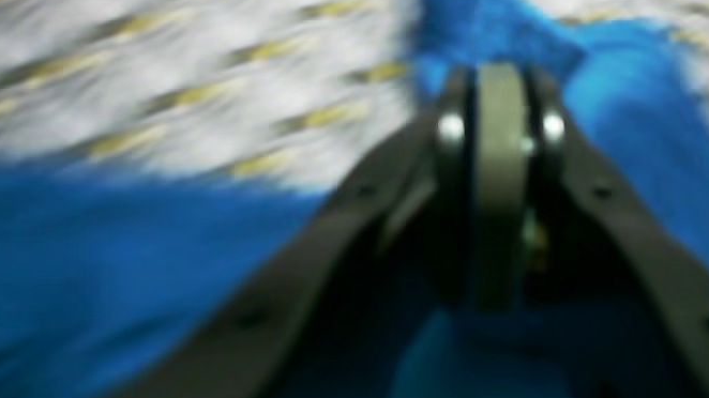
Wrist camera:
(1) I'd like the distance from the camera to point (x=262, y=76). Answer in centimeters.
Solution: 19.6 centimeters.
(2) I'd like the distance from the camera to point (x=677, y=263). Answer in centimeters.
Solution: 6.5 centimeters.
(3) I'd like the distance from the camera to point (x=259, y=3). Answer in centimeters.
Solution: 19.8 centimeters.
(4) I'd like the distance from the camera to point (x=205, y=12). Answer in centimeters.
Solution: 19.7 centimeters.
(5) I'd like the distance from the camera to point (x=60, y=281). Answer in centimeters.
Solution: 18.5 centimeters.
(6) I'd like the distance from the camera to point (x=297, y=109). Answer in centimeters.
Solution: 19.5 centimeters.
